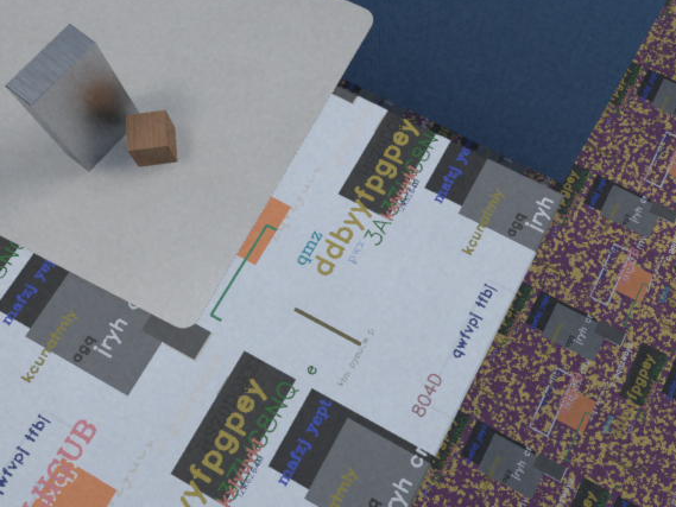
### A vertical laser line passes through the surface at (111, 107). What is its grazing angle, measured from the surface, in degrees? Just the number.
0

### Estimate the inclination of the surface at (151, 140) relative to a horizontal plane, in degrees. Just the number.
1

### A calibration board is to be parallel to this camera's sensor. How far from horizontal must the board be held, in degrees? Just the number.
17

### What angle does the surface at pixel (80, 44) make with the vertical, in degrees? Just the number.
90

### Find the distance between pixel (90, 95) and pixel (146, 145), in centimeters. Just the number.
6.5

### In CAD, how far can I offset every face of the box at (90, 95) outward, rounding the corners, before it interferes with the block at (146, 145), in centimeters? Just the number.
0.7

